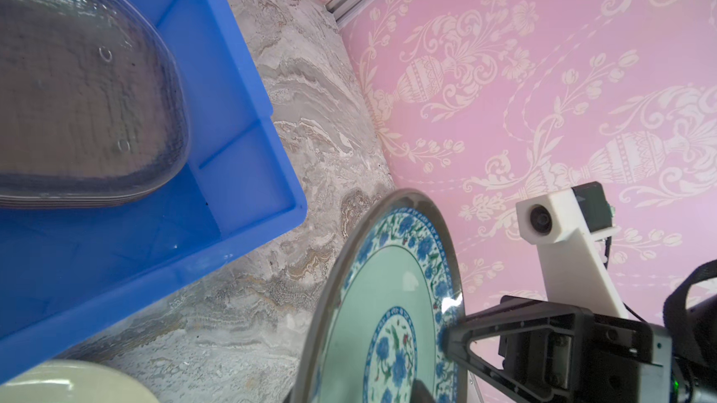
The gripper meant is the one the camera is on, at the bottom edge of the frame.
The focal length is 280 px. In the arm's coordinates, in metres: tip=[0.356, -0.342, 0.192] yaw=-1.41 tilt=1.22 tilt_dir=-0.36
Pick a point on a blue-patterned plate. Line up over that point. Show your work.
Blue-patterned plate: pixel (391, 298)
Going straight down, the gripper lands at: (349, 394)
Gap right in the image ~ 0.020 m
Gap up in the image ~ 0.035 m
Image right, in the arm's axes = (cos(yaw), sin(yaw)) = (cos(-1.41), sin(-1.41)) = (0.160, -0.987)
Image up, in the arm's axes = (-sin(yaw), cos(yaw)) = (0.987, 0.160)
Move = gap right * image right + gap up * image up = 0.020 * (0.160, -0.987) + 0.035 * (0.987, 0.160) = (0.038, -0.014) m
New position = tip + move = (0.356, -0.342) + (0.038, -0.014) = (0.394, -0.356) m
Length of the move = sqrt(0.038**2 + (-0.014)**2) = 0.040 m
Lined up before the move (within 0.02 m)? 0.040 >= 0.02, so no
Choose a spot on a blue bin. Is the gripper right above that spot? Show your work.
Blue bin: pixel (61, 272)
Going straight down, the gripper lands at: (349, 394)
Gap right in the image ~ -0.065 m
Gap up in the image ~ 0.059 m
Image right, in the arm's axes = (cos(yaw), sin(yaw)) = (cos(-1.41), sin(-1.41)) = (0.160, -0.987)
Image up, in the arm's axes = (-sin(yaw), cos(yaw)) = (0.987, 0.160)
Move = gap right * image right + gap up * image up = -0.065 * (0.160, -0.987) + 0.059 * (0.987, 0.160) = (0.048, 0.074) m
New position = tip + move = (0.356, -0.342) + (0.048, 0.074) = (0.404, -0.268) m
Length of the move = sqrt(0.048**2 + 0.074**2) = 0.088 m
Lined up (within 0.02 m)? 0.088 >= 0.02, so no
